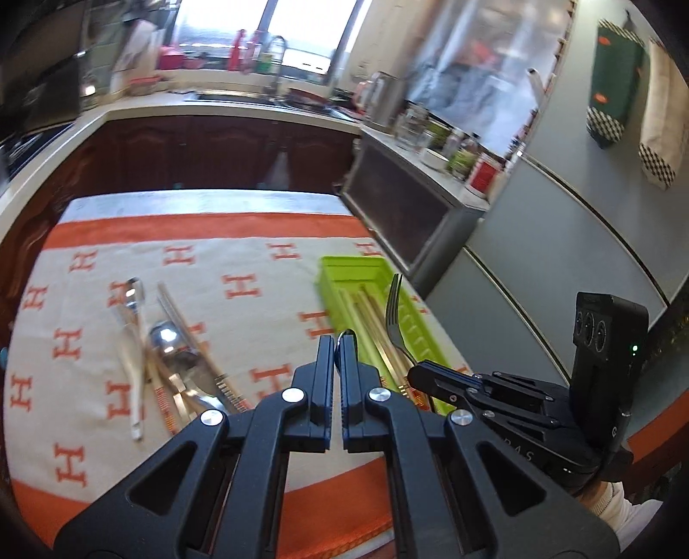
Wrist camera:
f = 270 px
Point to the desk, then give the depth in millimetres. It may not be in the frame, in which case answer 'None'. 258,267, 385mm
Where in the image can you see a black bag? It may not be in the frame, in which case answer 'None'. None
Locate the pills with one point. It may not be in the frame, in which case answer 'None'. None
